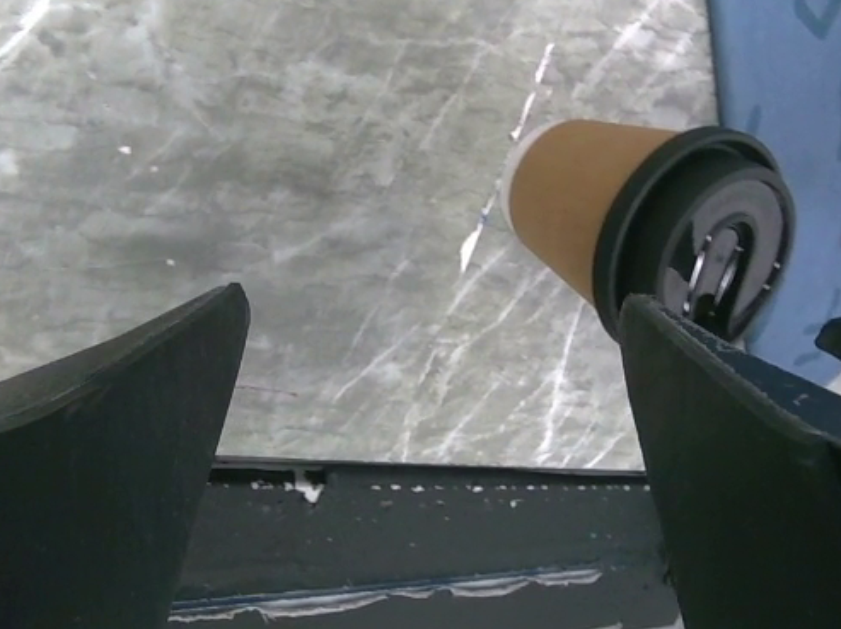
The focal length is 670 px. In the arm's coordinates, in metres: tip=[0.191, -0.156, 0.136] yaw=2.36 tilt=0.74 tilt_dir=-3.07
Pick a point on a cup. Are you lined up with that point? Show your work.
Cup: pixel (669, 215)
Where the gripper would land if lowered straight down: (267, 173)
Gap right in the picture: about 0.100 m
Gap up in the picture: about -0.002 m
Picture right, in the arm's axes = (cos(yaw), sin(yaw)) = (cos(2.36), sin(2.36)) = (-0.710, 0.704)
Picture up, in the arm's axes = (-sin(yaw), cos(yaw)) = (-0.704, -0.710)
Move = gap right * picture right + gap up * picture up = 0.100 * (-0.710, 0.704) + (-0.002) * (-0.704, -0.710) = (-0.070, 0.072) m
Target = tip + move = (0.191, -0.156) + (-0.070, 0.072) = (0.121, -0.084) m
Length of the move = sqrt((-0.070)^2 + 0.072^2) = 0.100 m
Lined up (within 0.02 m)? 0.100 >= 0.02, so no
